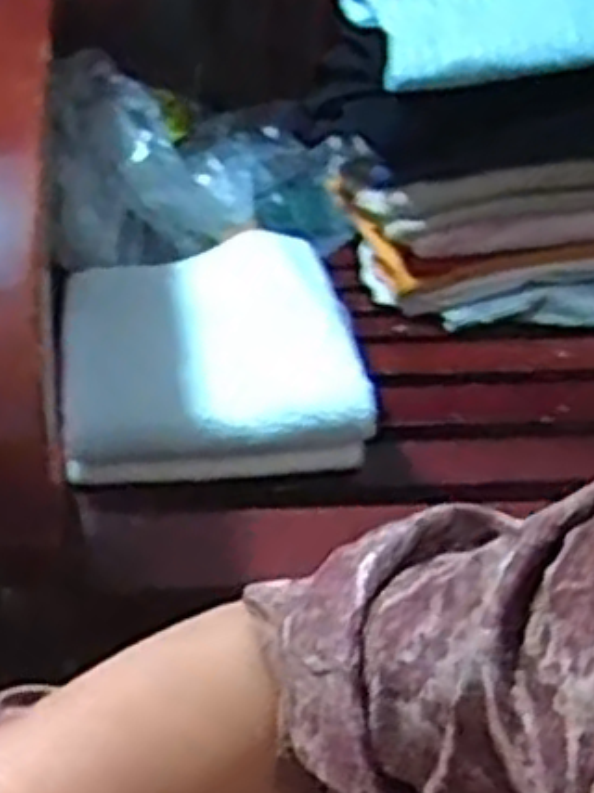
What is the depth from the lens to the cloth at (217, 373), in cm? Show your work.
Edge pixels: (60, 381), (372, 383)
True size parallel to the image plane ≈ 20.4 cm
Size in the image = √((372 - 60)² + (383 - 381)²) = 312 px
Focal length ≈ 1210 px
Depth = focal length · true size / size in the image = 1210 · 20.4 / 312 = 79.1 cm
